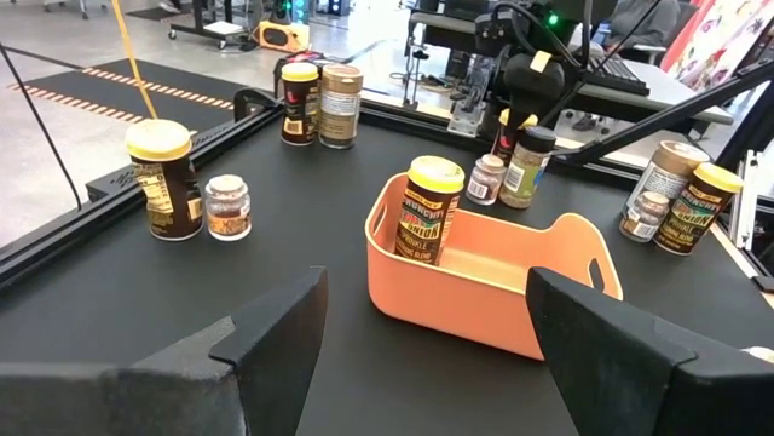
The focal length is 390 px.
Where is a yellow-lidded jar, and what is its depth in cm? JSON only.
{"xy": [157, 137], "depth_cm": 33.6}
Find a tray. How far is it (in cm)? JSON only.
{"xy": [457, 297], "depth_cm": 29.6}
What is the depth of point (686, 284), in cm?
45.5
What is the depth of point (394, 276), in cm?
29.9
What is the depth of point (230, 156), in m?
0.53
